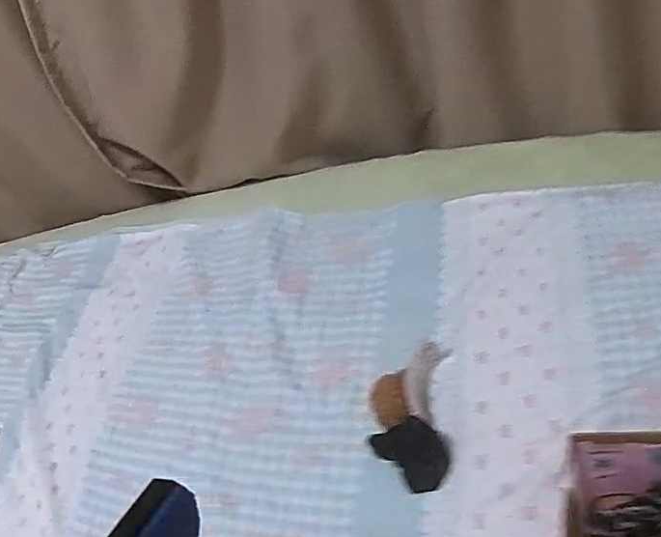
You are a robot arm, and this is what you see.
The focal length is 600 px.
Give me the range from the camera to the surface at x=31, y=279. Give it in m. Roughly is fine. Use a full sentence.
Relative to the camera, the surface at x=31, y=279 sits at a depth of 0.96 m.
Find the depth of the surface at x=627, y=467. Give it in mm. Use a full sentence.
The estimated depth of the surface at x=627, y=467 from the camera is 368 mm.
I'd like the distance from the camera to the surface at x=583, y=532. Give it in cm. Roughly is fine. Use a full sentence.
From where the picture was taken, the surface at x=583, y=532 is about 37 cm away.
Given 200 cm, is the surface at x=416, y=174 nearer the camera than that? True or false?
true
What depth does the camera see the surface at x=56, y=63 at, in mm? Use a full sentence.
Measured from the camera, the surface at x=56, y=63 is 846 mm away.
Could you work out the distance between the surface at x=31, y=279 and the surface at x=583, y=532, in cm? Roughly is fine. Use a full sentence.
distance from the surface at x=31, y=279 to the surface at x=583, y=532 is roughly 94 cm
